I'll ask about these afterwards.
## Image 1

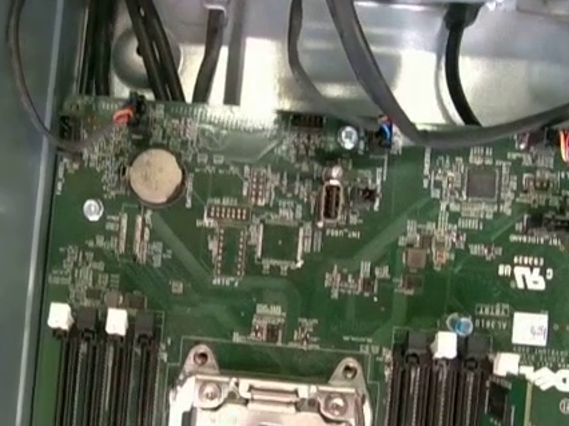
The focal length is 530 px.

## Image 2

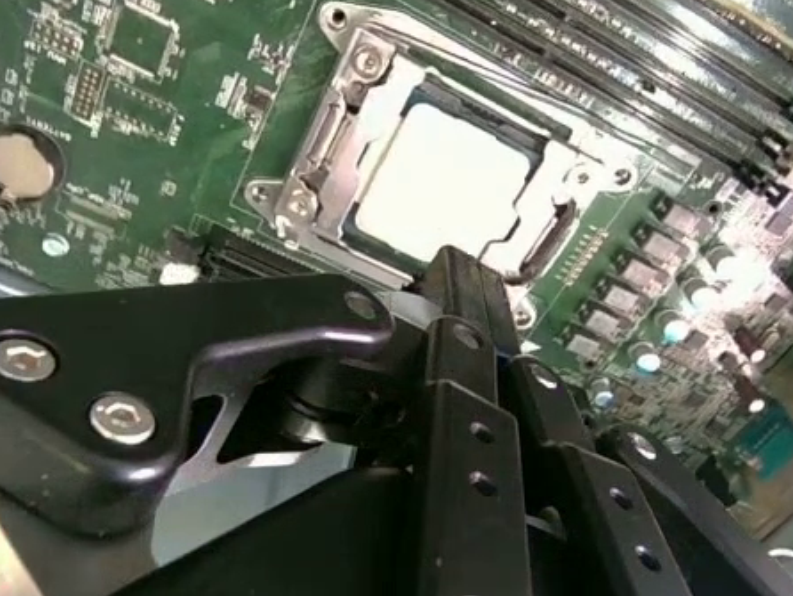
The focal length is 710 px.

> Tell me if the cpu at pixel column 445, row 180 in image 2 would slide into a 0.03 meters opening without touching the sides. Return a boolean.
false
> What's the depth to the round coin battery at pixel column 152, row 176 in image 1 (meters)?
0.197
